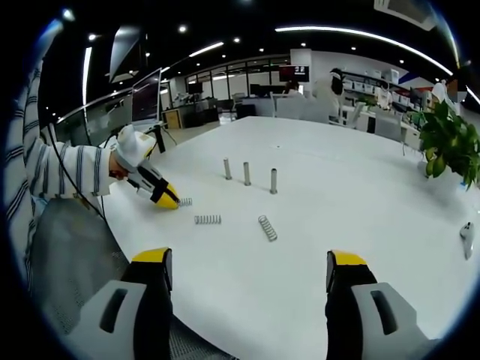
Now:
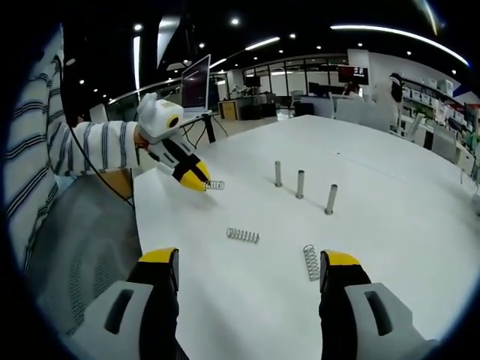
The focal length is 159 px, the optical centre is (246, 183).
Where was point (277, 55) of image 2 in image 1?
[220, 59]
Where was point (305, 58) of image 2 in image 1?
[247, 60]
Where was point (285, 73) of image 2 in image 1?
[227, 76]
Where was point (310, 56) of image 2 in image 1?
[253, 59]
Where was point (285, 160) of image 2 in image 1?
[232, 157]
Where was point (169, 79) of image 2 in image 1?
[114, 91]
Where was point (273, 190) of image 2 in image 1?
[224, 182]
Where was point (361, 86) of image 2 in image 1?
[301, 83]
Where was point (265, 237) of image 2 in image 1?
[226, 217]
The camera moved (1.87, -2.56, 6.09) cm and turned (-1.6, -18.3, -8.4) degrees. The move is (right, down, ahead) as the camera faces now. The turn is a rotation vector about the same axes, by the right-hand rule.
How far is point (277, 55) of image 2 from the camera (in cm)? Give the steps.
Match in image 1: (220, 59)
Lens distortion: too large to triangulate
Depth ~ 451.5 cm
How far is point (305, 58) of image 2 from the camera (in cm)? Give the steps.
Match in image 1: (247, 60)
Lens distortion: too large to triangulate
Depth ~ 416.0 cm
